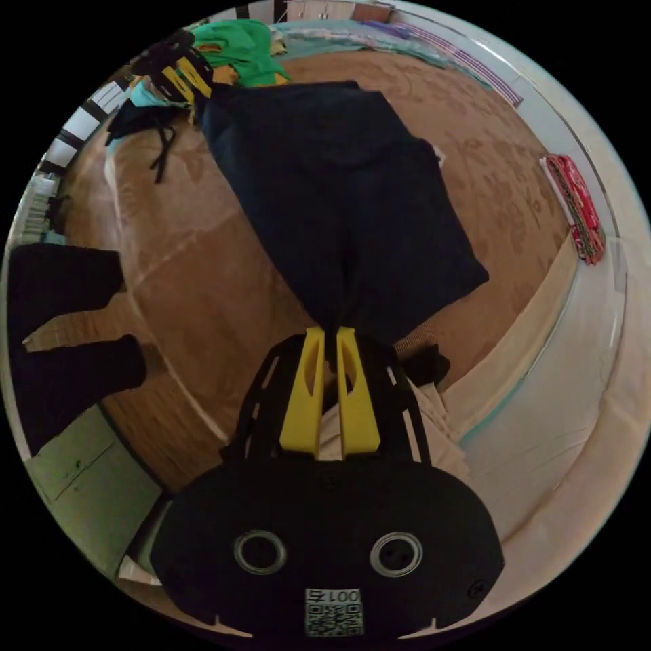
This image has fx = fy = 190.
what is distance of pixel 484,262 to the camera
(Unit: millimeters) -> 299 mm
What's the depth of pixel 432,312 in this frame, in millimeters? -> 292 mm
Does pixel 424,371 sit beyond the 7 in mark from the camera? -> Yes
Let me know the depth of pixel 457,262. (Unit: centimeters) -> 28.5 cm
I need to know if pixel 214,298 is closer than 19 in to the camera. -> Yes
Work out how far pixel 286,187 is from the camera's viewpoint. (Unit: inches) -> 9.7 in
